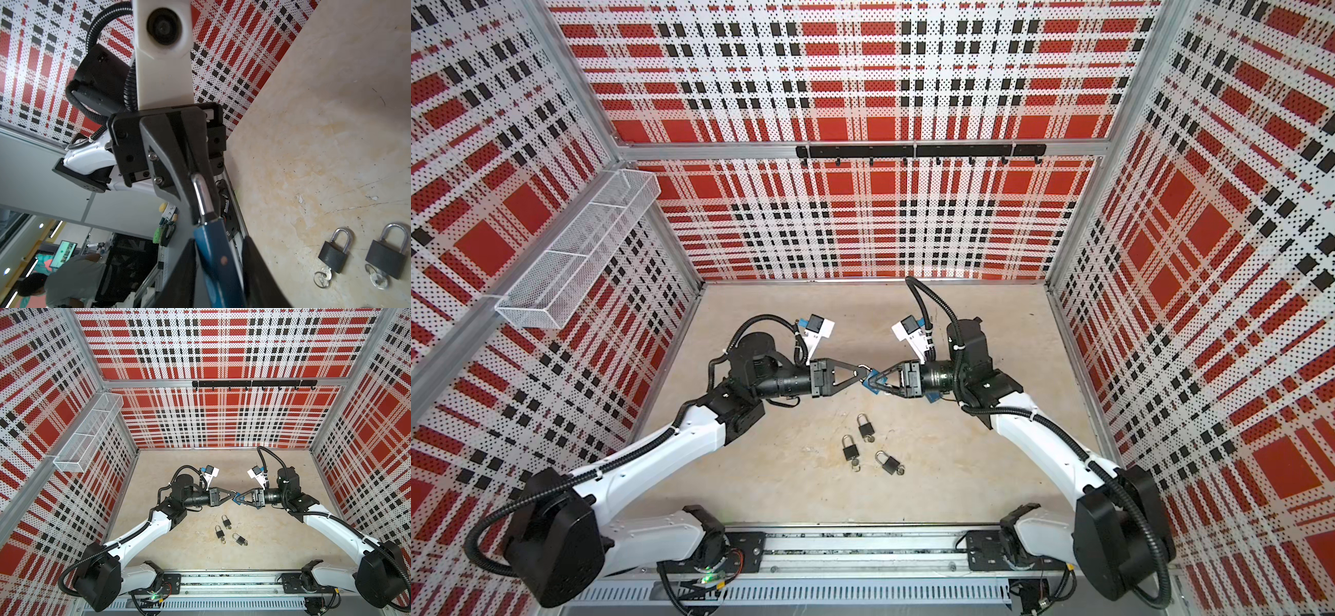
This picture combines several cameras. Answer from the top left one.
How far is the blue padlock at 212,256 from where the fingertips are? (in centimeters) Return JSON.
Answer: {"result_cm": 1.7}
